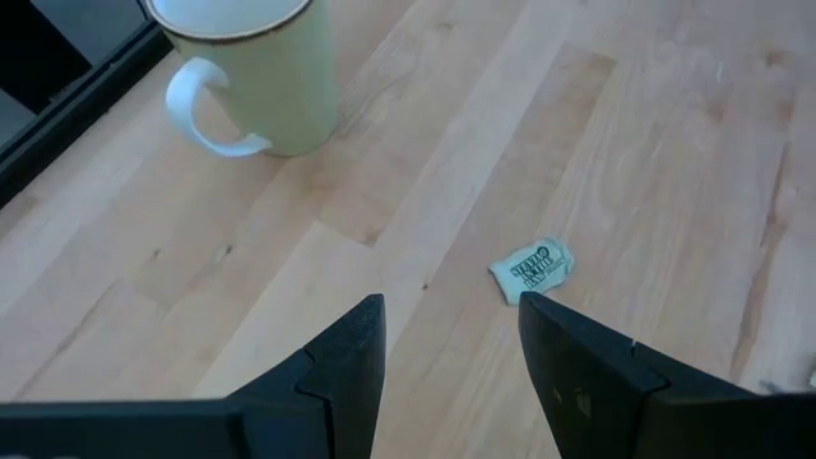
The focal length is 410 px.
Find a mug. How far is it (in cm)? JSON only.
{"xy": [256, 46], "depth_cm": 21.8}
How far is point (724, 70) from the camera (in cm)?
36.1
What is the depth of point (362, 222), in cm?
30.4
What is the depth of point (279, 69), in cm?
23.8
